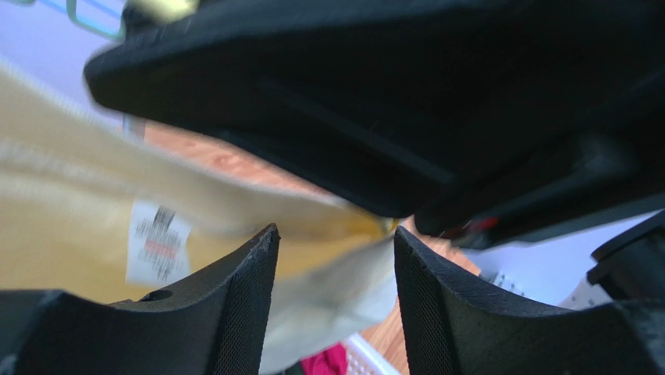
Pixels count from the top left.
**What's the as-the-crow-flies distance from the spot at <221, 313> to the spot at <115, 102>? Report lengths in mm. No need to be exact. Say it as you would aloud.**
Fifty millimetres.

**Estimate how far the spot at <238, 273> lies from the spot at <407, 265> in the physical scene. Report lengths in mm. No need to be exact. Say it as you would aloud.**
Fifty-eight millimetres.

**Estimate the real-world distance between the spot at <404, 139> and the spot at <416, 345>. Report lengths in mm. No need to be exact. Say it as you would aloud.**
Seventy-one millimetres.

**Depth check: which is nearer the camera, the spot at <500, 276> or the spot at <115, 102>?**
The spot at <115, 102>.

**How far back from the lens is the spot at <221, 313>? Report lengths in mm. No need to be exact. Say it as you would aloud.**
Seventy-seven millimetres.

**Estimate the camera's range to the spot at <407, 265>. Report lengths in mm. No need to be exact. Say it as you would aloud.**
One hundred eighteen millimetres.

